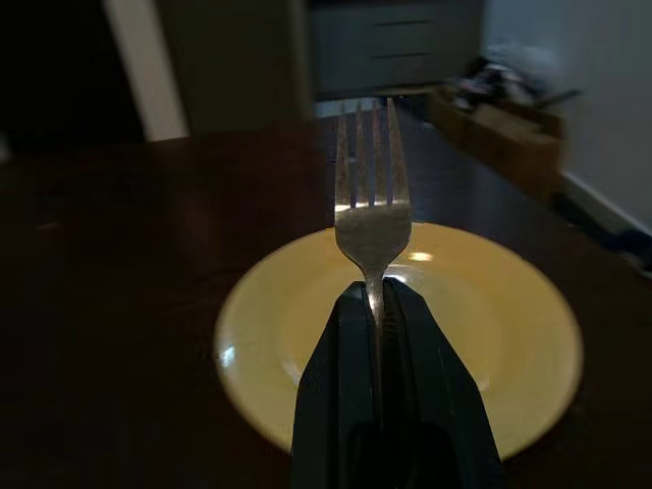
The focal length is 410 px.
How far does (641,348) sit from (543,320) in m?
0.057

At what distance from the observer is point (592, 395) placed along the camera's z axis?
0.654 feet

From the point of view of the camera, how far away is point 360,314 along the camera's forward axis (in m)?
0.088

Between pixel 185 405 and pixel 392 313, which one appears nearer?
pixel 392 313

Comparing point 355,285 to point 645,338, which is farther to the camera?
point 645,338

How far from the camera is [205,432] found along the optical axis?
19.8cm

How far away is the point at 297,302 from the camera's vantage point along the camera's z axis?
26.1cm

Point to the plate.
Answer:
[509, 337]

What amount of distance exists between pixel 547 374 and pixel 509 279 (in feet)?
0.215

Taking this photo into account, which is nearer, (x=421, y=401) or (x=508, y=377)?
(x=421, y=401)

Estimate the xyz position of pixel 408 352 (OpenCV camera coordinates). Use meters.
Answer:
(0.016, 0.022, 0.079)

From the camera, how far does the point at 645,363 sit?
8.35 inches

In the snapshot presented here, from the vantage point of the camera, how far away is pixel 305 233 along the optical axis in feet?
1.155

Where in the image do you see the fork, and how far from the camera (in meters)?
(372,209), 0.129 meters

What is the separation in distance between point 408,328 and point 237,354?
0.502ft

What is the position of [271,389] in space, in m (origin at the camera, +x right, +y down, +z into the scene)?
(-0.027, 0.074, 0.200)

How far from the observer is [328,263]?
0.289 m

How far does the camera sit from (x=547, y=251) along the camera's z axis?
0.301 meters

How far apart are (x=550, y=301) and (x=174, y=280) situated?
24.8 centimetres
